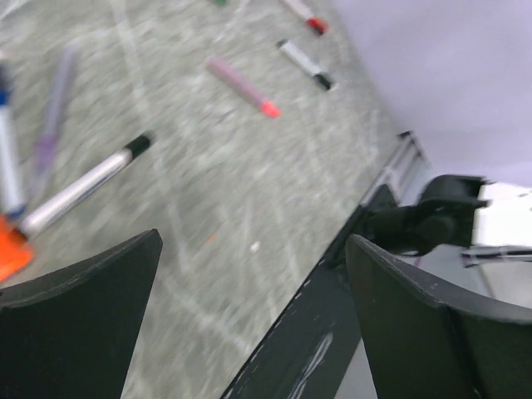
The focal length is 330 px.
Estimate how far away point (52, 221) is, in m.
0.22
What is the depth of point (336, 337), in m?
0.38
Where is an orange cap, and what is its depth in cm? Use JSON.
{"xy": [15, 249], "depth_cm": 19.8}
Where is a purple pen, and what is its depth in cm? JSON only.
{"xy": [217, 66], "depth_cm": 35.8}
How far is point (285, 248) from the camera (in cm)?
36.5
